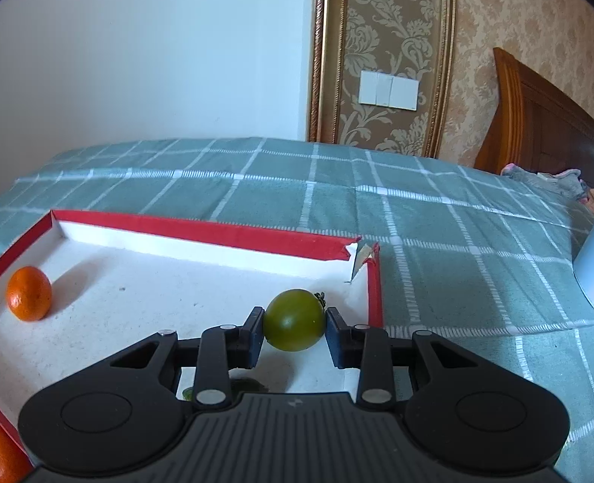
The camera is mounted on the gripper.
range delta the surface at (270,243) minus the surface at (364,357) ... 4.9 in
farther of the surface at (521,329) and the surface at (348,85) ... the surface at (348,85)
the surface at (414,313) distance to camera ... 7.3 in
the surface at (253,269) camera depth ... 8.1 in
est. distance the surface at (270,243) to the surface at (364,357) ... 5.3 in
